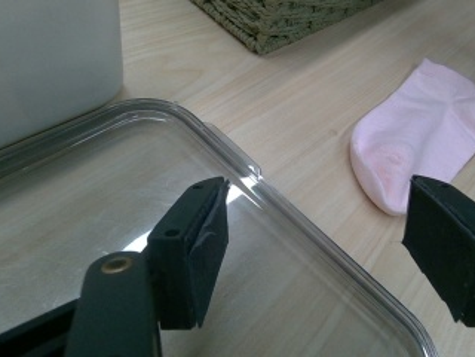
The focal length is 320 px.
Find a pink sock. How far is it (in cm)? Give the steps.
Pixel: (420, 134)
Endpoints: (397, 91), (461, 169)
Apparent span = √((461 − 397)² + (169 − 91)²) = 101 px
Real span ≈ 7.6 cm
Depth = focal length × real span ÷ apparent span = 320 × 7.6 ÷ 101 = 24.1 cm
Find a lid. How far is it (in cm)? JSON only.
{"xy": [74, 189], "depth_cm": 14.1}
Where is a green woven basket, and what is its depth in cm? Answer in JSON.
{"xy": [269, 23], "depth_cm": 21.0}
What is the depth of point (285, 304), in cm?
14.1
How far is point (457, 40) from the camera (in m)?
0.34
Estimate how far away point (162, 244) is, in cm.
6.6
